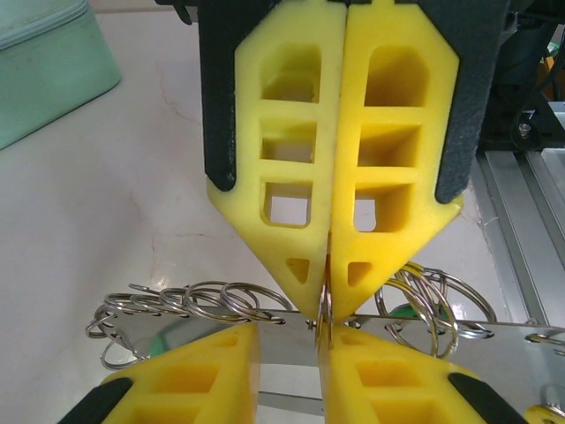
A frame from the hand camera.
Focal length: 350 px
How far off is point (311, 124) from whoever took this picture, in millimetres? 64
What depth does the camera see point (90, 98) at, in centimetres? 38.3
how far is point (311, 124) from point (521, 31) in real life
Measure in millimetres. 311
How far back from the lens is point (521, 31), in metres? 0.276
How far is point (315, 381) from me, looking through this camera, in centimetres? 17.8
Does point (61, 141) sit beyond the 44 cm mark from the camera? no
